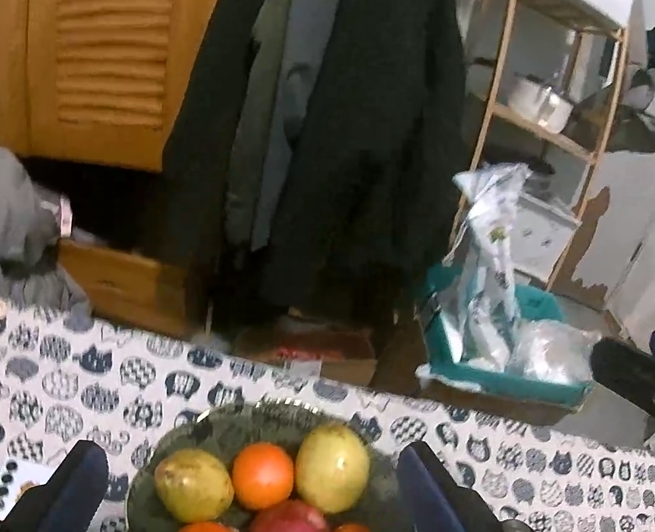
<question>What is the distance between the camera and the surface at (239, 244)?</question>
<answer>roughly 658 millimetres</answer>
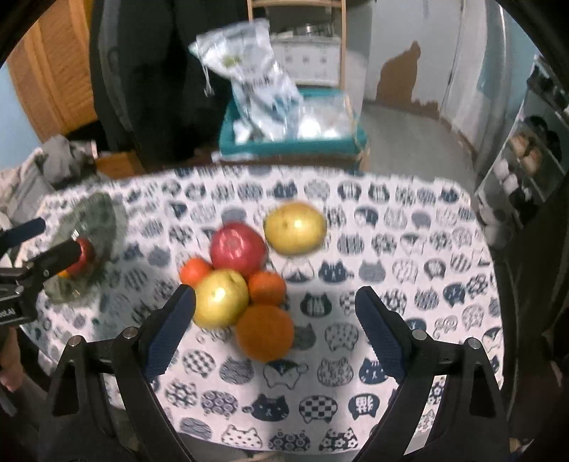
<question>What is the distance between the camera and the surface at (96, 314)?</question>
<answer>roughly 248 millimetres</answer>
